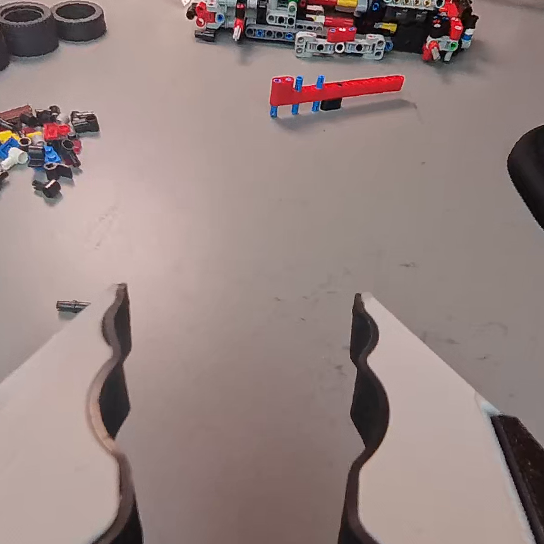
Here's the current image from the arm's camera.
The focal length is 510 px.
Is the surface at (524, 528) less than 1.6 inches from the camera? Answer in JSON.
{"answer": false}
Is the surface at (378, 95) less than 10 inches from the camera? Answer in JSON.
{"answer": false}
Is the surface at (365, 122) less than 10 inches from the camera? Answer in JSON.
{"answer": false}
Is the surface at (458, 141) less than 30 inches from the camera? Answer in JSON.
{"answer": true}
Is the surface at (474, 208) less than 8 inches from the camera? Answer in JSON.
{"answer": false}
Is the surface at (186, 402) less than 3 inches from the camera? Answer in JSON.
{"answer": false}
